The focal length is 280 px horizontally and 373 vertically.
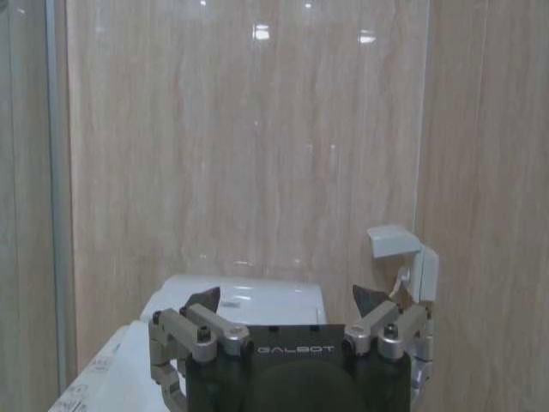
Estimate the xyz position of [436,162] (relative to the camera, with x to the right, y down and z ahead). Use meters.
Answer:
(0.397, -0.090, 0.695)

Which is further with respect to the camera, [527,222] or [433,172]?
[433,172]

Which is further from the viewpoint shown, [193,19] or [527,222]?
[193,19]

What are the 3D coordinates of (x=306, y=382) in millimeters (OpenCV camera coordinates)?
(13, 55, 120)

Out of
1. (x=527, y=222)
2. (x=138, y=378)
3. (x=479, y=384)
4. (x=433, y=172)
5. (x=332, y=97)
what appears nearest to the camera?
(x=527, y=222)

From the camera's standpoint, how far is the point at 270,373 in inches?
4.94

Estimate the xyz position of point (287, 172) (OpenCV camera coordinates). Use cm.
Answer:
(3.1, -8.2, 81.8)

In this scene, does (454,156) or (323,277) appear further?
(323,277)

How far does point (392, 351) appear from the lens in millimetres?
139

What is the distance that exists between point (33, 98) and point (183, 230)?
1.648 ft

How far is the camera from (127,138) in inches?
33.44

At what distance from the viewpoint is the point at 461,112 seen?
1.979 ft

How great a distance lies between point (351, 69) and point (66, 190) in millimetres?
902

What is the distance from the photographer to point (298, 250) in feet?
2.735

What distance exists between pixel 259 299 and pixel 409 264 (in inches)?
14.87

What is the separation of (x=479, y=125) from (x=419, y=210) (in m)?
0.264

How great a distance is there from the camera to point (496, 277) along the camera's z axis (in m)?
0.477

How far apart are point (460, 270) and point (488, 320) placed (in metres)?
0.103

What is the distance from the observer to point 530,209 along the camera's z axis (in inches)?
16.37

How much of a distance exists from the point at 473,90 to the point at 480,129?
0.070 metres

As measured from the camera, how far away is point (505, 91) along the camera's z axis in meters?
0.479

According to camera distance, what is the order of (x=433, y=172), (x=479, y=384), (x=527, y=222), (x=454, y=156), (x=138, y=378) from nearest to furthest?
(x=527, y=222), (x=138, y=378), (x=479, y=384), (x=454, y=156), (x=433, y=172)

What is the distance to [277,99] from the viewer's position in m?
0.804
